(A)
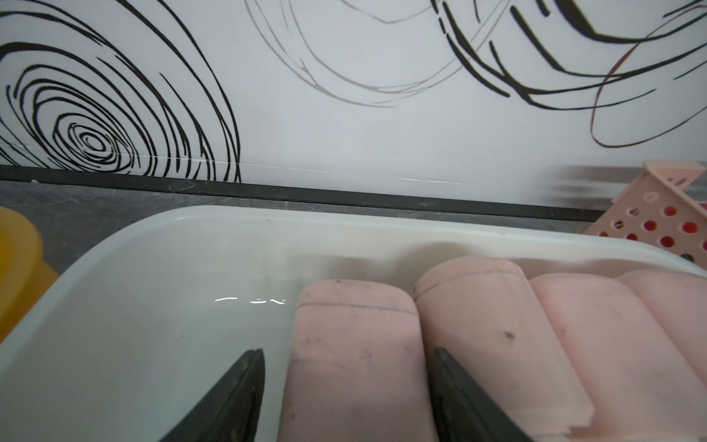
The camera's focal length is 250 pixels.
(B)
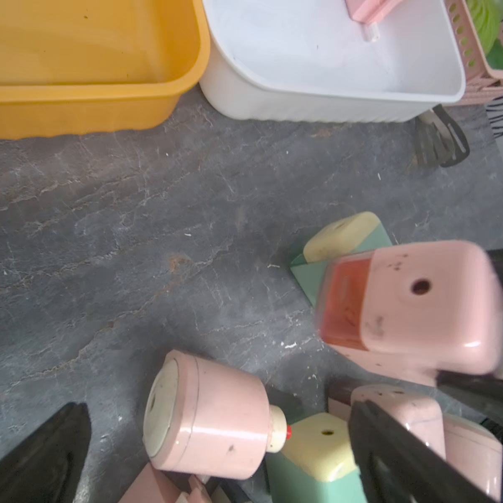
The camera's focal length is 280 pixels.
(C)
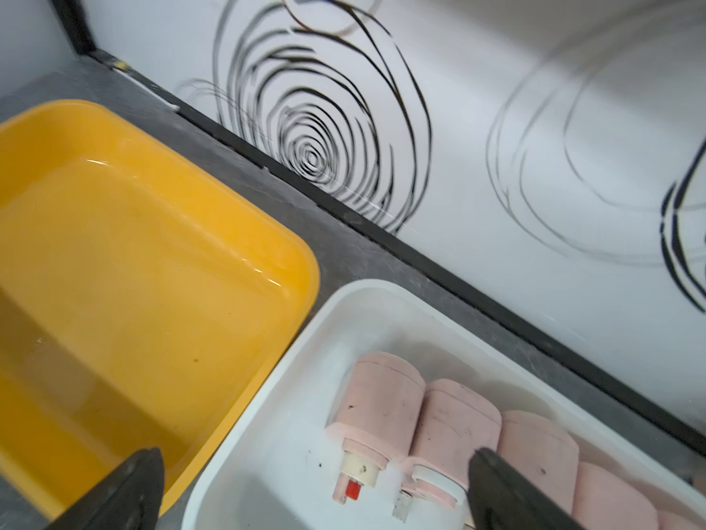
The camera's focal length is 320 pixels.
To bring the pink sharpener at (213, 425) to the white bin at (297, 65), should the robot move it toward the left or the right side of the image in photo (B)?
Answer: right
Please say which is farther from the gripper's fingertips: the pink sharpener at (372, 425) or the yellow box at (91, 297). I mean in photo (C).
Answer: the yellow box
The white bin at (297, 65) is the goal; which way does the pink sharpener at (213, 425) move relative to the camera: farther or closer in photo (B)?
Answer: farther
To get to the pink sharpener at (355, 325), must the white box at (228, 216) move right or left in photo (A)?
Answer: right
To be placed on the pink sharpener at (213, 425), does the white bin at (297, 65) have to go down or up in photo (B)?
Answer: down
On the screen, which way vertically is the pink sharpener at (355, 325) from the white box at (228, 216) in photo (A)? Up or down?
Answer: down
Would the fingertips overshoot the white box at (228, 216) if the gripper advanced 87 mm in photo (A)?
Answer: yep
